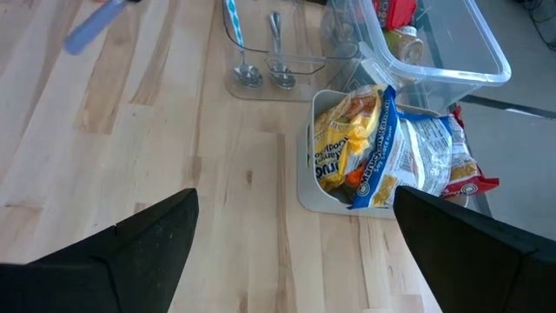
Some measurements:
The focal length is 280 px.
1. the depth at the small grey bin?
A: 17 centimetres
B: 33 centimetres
B
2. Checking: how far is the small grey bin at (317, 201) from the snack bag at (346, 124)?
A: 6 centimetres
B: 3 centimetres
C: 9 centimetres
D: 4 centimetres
C
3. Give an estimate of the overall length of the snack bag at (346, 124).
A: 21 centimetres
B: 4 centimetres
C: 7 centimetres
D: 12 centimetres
D
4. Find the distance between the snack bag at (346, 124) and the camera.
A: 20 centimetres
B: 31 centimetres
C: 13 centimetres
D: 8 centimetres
B
